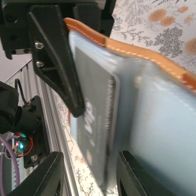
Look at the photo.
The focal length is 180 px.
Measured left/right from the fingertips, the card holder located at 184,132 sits 3.1 centimetres right.
